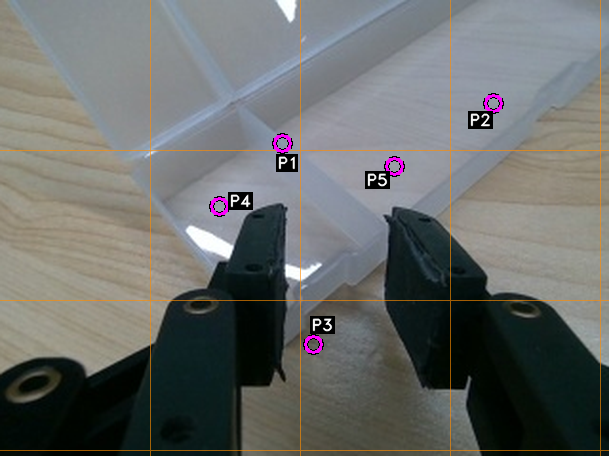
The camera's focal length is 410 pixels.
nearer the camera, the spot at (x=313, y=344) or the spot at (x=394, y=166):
the spot at (x=313, y=344)
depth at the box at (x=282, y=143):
133 mm
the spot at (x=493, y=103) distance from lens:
159 mm
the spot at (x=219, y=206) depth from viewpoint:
142 mm
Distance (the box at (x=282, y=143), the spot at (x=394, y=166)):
42 mm
